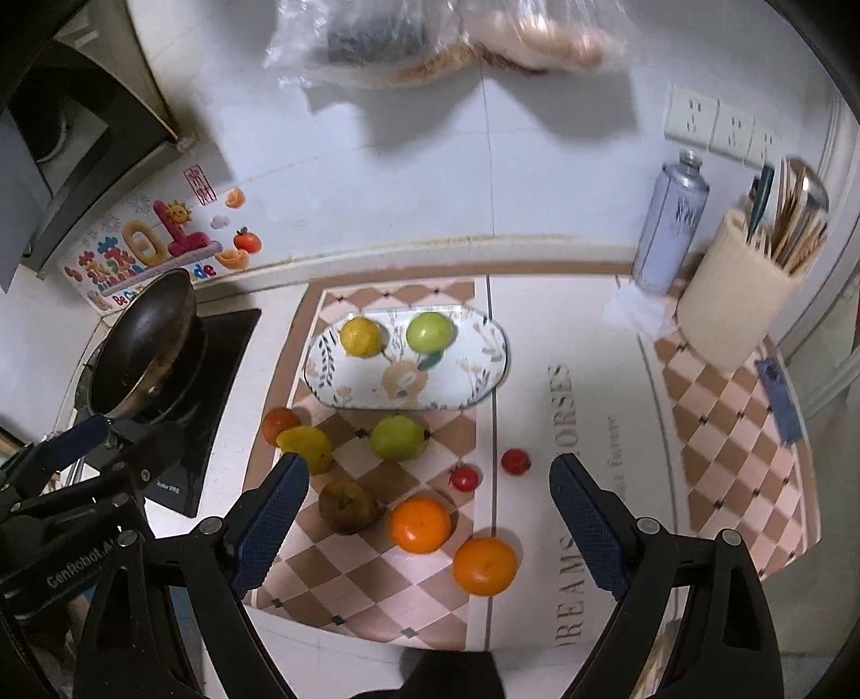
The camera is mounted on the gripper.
(1) With a gradient filter shading the lower part of the frame, which of the green apple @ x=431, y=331 or the orange @ x=485, y=561 receives heavier shading?
Solution: the orange
(2) If a grayscale depth render shows close things white and distant things black, which would be whiter, the orange @ x=485, y=561 or the green apple?
Solution: the orange
(3) If the camera focused exactly on the orange @ x=485, y=561, would the green apple be blurred because it lies behind the focus or in front of the focus?
Solution: behind the focus
